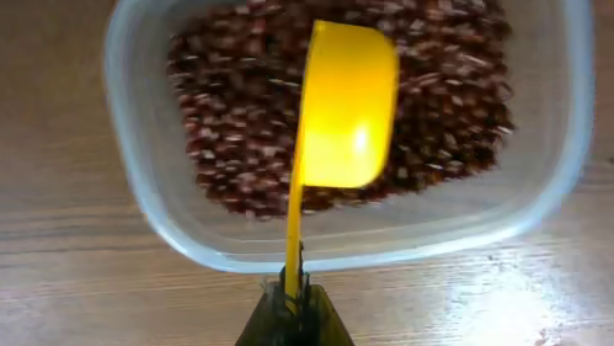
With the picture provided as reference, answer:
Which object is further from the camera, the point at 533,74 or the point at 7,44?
the point at 7,44

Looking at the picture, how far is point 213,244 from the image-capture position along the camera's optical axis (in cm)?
15.5

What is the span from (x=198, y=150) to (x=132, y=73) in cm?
4.3

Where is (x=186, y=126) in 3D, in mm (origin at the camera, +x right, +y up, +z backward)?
(-51, 20, -168)

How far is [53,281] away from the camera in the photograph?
0.814ft

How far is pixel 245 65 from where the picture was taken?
0.16 metres

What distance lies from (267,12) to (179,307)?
0.18 m

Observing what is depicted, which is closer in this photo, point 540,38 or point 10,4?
point 540,38

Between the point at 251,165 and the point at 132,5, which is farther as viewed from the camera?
the point at 251,165

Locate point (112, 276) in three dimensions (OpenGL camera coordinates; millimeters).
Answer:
(-119, -63, -244)

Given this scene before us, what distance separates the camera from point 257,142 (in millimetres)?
169

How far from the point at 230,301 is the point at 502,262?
15.7 cm

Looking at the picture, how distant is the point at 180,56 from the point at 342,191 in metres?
0.09

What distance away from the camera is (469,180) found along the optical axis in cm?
16.9

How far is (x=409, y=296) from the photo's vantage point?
0.760ft

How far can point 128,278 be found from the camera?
0.798ft

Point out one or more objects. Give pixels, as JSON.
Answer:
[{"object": "bright yellow scoop", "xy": [345, 104]}, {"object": "clear container", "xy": [147, 197]}]

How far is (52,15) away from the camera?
0.679 ft
